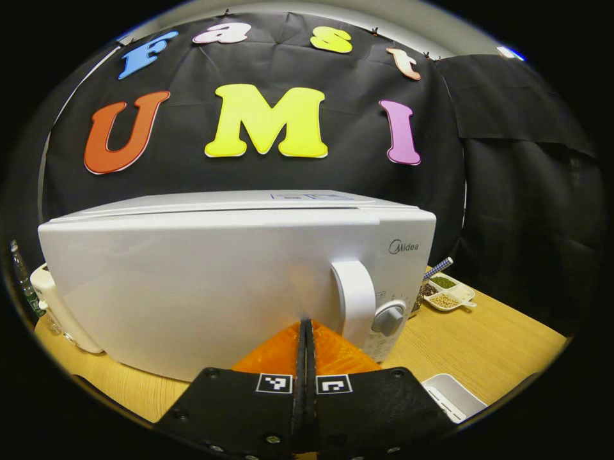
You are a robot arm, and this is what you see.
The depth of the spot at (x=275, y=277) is 125 millimeters.
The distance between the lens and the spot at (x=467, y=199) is 717 millimeters.
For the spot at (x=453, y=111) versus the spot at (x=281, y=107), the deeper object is the spot at (x=453, y=111).
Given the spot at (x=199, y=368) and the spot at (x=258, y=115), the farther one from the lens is the spot at (x=258, y=115).
